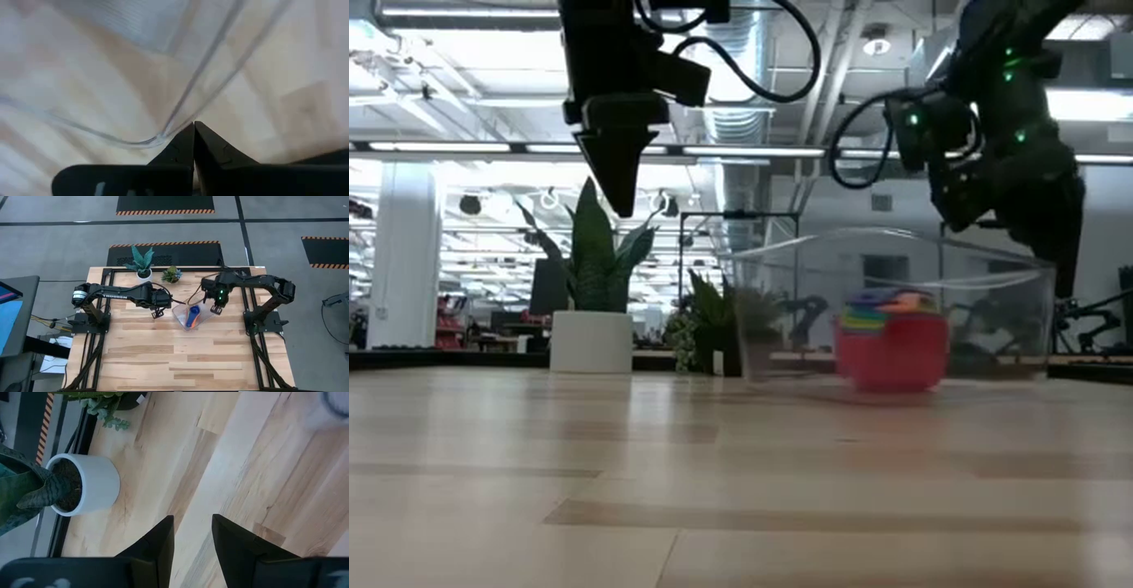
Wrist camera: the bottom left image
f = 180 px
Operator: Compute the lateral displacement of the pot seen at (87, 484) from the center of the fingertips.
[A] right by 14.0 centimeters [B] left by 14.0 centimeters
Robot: [B] left by 14.0 centimeters
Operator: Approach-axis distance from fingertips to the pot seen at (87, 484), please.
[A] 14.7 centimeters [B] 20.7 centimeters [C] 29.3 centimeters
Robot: [A] 14.7 centimeters
